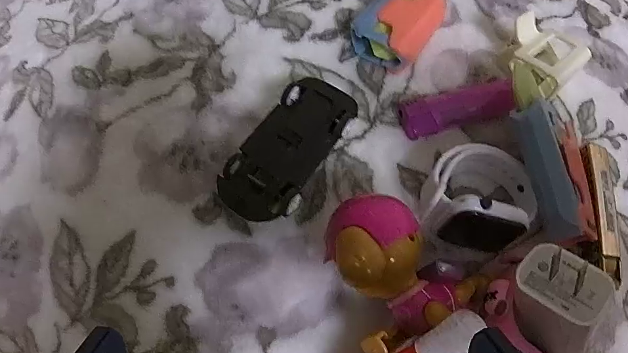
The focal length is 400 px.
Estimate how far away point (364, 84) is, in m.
0.212
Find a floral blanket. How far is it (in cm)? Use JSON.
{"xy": [35, 132], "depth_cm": 21.0}
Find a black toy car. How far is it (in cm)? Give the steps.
Location: (288, 149)
Endpoints: (254, 129), (316, 171)
Span in the image = √((316 - 254)² + (171 - 129)²) = 75 px
True span ≈ 3.4 cm
Distance from the camera = focal length × true span / span in the image = 400 × 3.4 / 75 = 18.1 cm
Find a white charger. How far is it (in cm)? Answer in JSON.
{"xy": [564, 300], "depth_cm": 12.8}
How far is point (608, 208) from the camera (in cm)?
16.5
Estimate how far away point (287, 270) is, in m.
0.181
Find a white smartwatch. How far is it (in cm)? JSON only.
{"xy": [478, 201], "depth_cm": 15.4}
